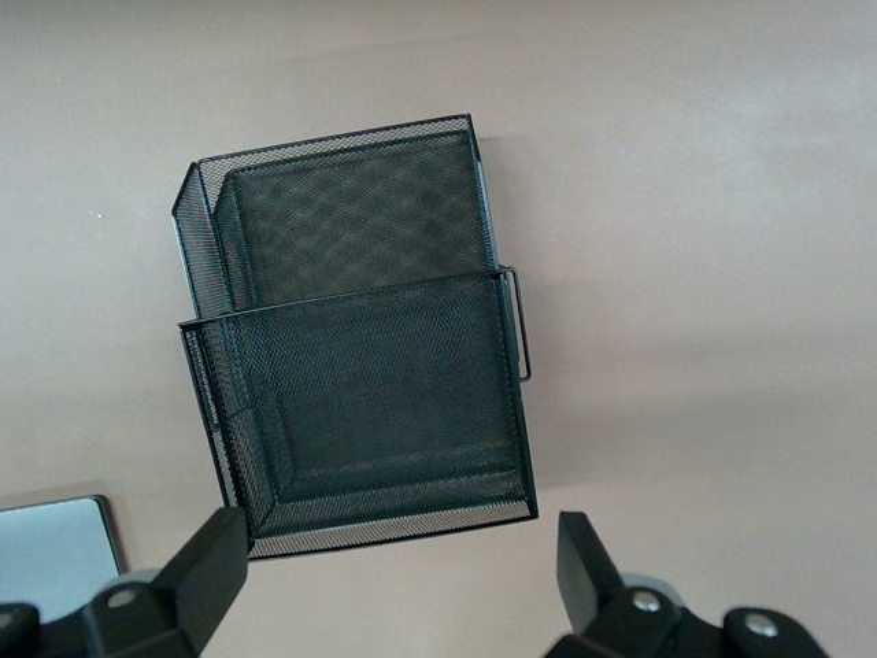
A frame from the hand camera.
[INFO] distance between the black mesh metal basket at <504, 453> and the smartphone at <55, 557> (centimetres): 51.4
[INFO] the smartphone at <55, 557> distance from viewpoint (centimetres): 58.6
